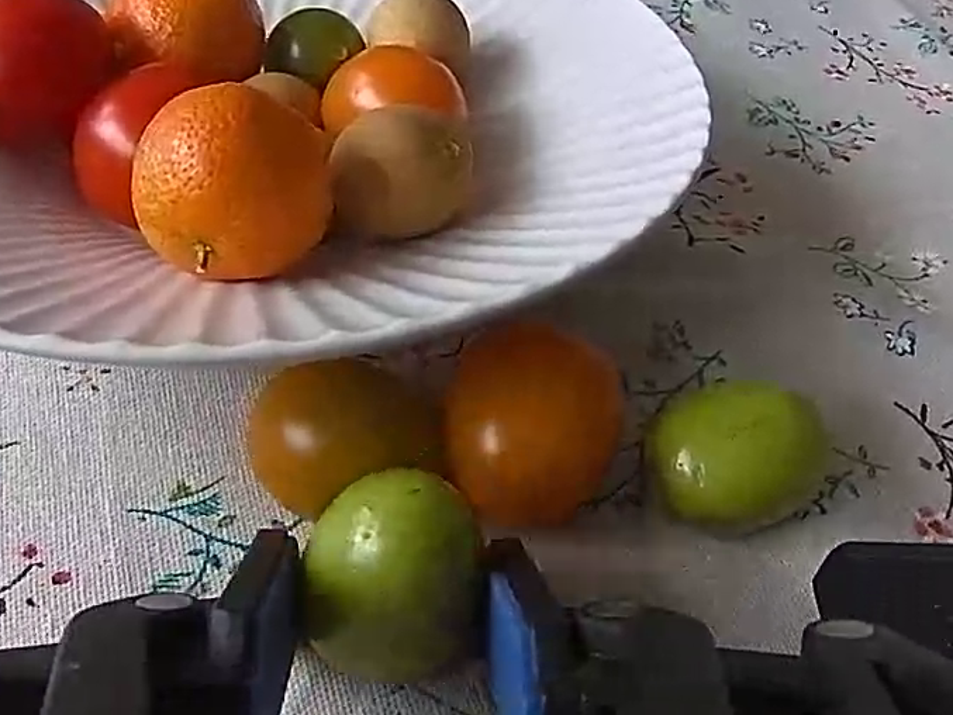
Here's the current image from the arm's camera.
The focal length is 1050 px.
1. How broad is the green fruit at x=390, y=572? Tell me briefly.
Somewhere near 2.4 cm.
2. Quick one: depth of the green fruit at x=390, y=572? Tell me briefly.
13.7 cm from the camera.
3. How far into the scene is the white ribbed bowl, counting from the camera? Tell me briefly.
22.8 cm.
